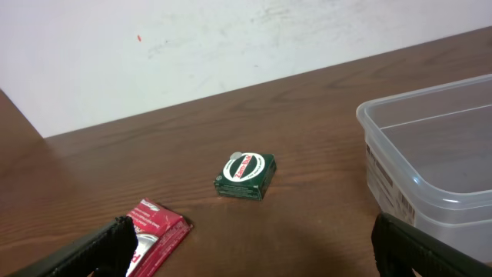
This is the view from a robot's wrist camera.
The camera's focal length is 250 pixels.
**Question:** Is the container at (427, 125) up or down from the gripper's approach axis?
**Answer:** Down.

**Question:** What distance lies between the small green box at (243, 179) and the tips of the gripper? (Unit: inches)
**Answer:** Approx. 8.5 inches.

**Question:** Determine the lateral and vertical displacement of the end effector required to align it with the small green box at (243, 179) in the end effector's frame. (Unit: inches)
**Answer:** 0.2 inches left, 4.3 inches down.

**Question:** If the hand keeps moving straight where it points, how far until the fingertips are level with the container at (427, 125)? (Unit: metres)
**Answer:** Approx. 0.188 metres.

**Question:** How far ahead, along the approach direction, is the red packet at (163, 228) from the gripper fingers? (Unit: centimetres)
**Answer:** Approx. 12.8 centimetres.

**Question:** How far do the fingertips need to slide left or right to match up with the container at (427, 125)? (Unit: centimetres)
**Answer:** 20.5 centimetres right.

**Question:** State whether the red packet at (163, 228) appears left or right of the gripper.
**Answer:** Left.

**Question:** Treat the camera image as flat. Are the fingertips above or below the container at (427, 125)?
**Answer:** Below.

